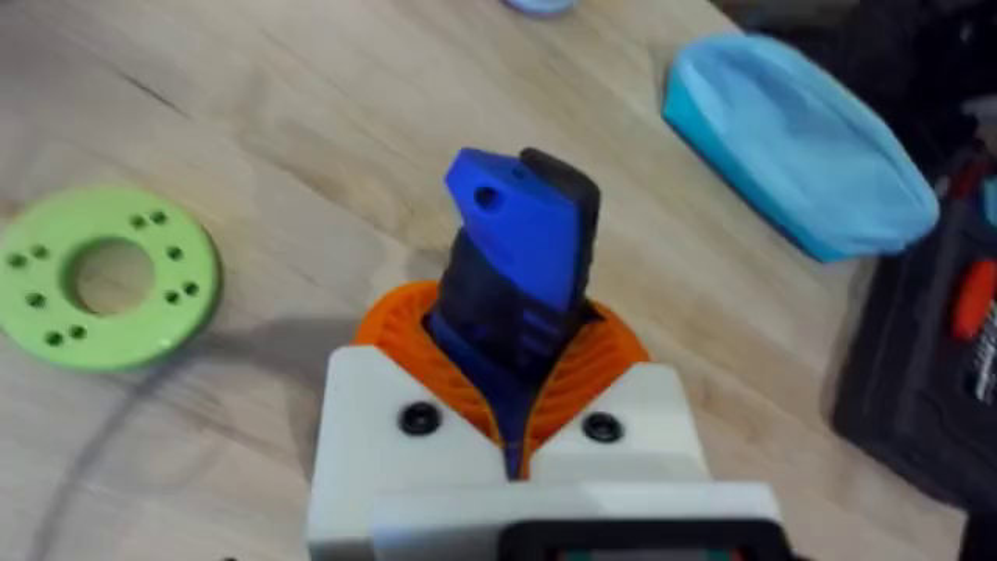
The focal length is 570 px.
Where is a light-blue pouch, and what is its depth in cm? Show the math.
Location: (795, 141)
Edges: (745, 199), (851, 93)
Apparent size = √((851 - 745)² + (199 - 93)²) = 150 px
Real size ≈ 10.2 cm
Distance = focal length × real size / apparent size = 570 × 10.2 / 150 = 38.8 cm
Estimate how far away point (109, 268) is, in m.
0.28
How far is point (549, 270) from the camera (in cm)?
16.3
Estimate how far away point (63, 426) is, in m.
0.26
